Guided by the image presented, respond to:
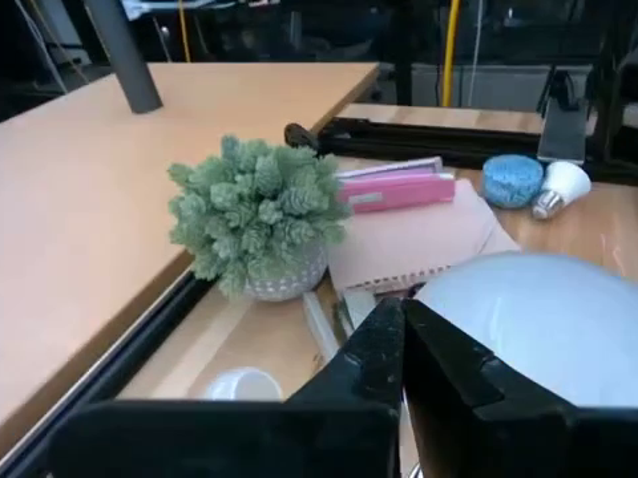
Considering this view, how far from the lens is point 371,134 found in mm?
615

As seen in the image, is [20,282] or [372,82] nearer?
[20,282]

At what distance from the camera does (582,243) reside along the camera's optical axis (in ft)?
1.290

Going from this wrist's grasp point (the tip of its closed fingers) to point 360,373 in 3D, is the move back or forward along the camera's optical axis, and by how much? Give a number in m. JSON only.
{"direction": "back", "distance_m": 0.043}

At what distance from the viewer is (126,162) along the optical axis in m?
0.714

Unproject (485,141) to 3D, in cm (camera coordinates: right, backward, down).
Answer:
(22.0, -55.3, -12.9)

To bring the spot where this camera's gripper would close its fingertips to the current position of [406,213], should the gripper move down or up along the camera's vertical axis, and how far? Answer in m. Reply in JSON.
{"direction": "up", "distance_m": 0.048}

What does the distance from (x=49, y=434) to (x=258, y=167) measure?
0.786 ft

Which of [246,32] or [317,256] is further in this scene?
[246,32]

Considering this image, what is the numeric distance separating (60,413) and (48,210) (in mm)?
394

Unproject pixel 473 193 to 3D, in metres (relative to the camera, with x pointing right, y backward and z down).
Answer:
(0.170, -0.461, -0.050)

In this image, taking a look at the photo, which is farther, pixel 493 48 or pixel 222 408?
pixel 493 48

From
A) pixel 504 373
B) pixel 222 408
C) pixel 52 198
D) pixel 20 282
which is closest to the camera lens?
pixel 222 408

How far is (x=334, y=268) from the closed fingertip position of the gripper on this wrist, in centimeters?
29.5

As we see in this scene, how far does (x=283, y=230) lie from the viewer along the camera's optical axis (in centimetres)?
33.0

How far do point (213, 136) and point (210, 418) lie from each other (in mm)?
758

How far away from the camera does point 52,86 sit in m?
3.733

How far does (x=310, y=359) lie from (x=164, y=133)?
0.596 m

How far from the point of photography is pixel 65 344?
41.0cm

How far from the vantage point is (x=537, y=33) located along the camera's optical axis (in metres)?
2.344

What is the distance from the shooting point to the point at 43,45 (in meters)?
3.789

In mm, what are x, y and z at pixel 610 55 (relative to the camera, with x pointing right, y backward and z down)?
(289, -405, -182)

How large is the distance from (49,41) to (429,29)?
3472 millimetres

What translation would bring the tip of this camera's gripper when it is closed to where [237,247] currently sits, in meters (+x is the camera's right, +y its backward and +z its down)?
(-0.078, -0.217, -0.014)

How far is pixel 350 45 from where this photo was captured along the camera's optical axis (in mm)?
2755

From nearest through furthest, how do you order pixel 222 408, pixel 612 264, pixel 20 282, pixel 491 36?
pixel 222 408 < pixel 612 264 < pixel 20 282 < pixel 491 36

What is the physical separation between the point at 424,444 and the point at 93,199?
2.146 feet
